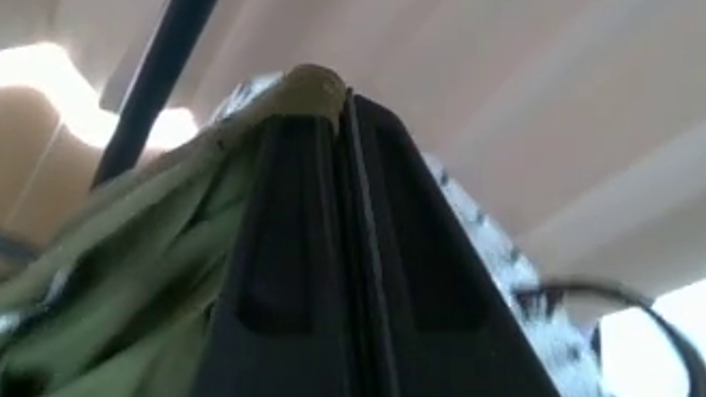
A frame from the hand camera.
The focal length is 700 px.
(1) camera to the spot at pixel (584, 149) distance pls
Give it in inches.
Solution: Somewhere near 31.3 inches.
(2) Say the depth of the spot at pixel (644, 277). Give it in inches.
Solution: Roughly 39.2 inches from the viewpoint.
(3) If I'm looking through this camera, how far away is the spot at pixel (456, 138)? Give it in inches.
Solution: Approximately 31.9 inches.
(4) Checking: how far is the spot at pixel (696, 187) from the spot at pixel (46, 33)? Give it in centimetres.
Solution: Looks like 78.3 centimetres.
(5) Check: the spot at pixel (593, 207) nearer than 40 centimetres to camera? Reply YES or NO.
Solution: NO.
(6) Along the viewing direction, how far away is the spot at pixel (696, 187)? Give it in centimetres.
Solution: Estimated at 81.9 centimetres.
